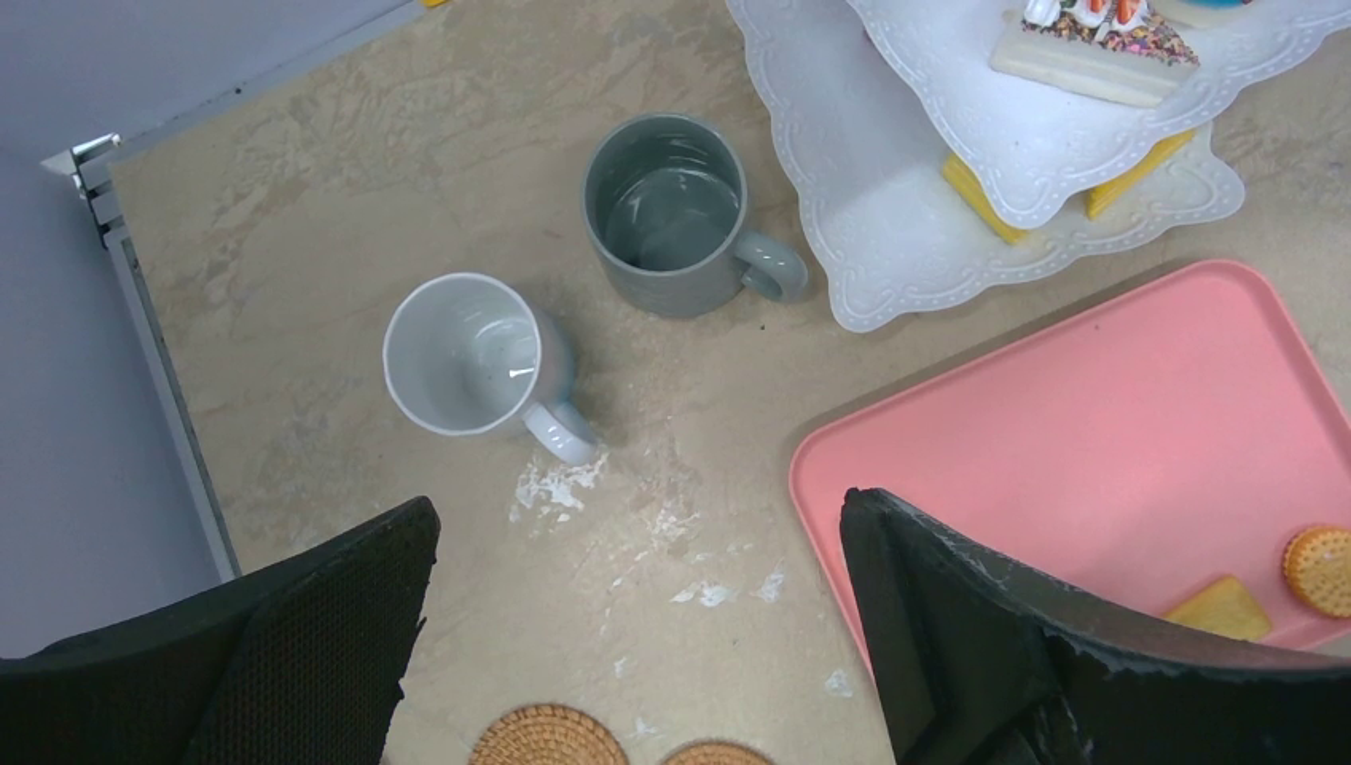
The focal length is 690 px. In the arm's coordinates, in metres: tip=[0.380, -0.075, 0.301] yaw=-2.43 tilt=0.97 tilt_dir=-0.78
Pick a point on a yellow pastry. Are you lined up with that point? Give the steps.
Yellow pastry: pixel (1222, 612)
Where the gripper would land if it went straight down: (722, 490)
Offset right in the image: about 0.285 m
Offset up in the image: about -0.066 m
Image right, in the arm's axes = (cos(yaw), sin(yaw)) = (cos(-2.43), sin(-2.43)) = (-0.757, -0.653)
Image up, in the arm's axes = (-sin(yaw), cos(yaw)) = (0.653, -0.757)
Move = offset right * image right + offset up * image up = 0.285 * (-0.757, -0.653) + (-0.066) * (0.653, -0.757) = (-0.259, -0.136) m
Target = tip + move = (0.380, -0.075) + (-0.259, -0.136) = (0.121, -0.211) m
Length of the move = sqrt((-0.259)^2 + (-0.136)^2) = 0.293 m
Lined up (within 0.02 m)? 0.293 >= 0.02, so no
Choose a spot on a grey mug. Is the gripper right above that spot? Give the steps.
Grey mug: pixel (692, 282)
Where the gripper would land if it went straight down: (722, 490)
Offset right in the image: about -0.013 m
Offset up in the image: about 0.113 m
Image right, in the arm's axes = (cos(yaw), sin(yaw)) = (cos(-2.43), sin(-2.43)) = (-0.757, -0.653)
Image up, in the arm's axes = (-sin(yaw), cos(yaw)) = (0.653, -0.757)
Move = offset right * image right + offset up * image up = -0.013 * (-0.757, -0.653) + 0.113 * (0.653, -0.757) = (0.084, -0.077) m
Target = tip + move = (0.380, -0.075) + (0.084, -0.077) = (0.464, -0.152) m
Length of the move = sqrt(0.084^2 + (-0.077)^2) = 0.114 m
Lined up (within 0.02 m)? 0.114 >= 0.02, so no
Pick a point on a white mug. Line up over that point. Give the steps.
White mug: pixel (480, 370)
Where the gripper would land if it went straight down: (722, 490)
Offset right in the image: about -0.156 m
Offset up in the image: about 0.075 m
Image right, in the arm's axes = (cos(yaw), sin(yaw)) = (cos(-2.43), sin(-2.43)) = (-0.757, -0.653)
Image up, in the arm's axes = (-sin(yaw), cos(yaw)) = (0.653, -0.757)
Move = offset right * image right + offset up * image up = -0.156 * (-0.757, -0.653) + 0.075 * (0.653, -0.757) = (0.167, 0.045) m
Target = tip + move = (0.380, -0.075) + (0.167, 0.045) = (0.547, -0.030) m
Length of the move = sqrt(0.167^2 + 0.045^2) = 0.173 m
Lined up before moving (within 0.02 m)? 0.173 >= 0.02, so no
